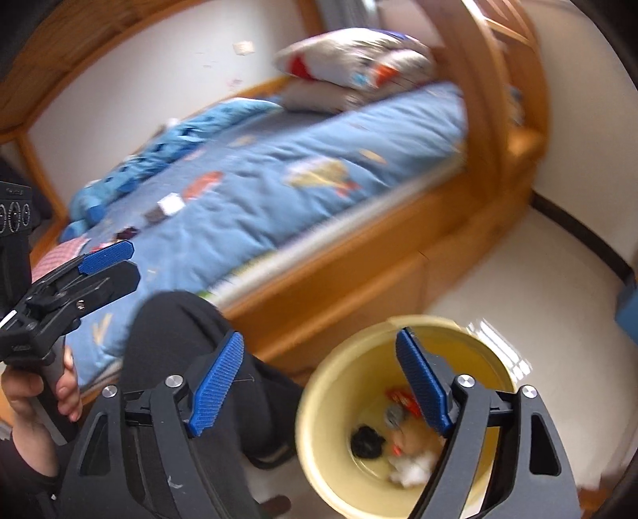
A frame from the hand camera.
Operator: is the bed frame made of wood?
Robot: yes, the bed frame looks like it's made of wood.
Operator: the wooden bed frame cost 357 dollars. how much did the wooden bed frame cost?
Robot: it cost 357 dollars.
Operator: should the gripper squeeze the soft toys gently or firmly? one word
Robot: gently
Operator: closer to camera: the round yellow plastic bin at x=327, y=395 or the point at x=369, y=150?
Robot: The round yellow plastic bin at x=327, y=395.
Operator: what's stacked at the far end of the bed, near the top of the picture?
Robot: patterned pillows
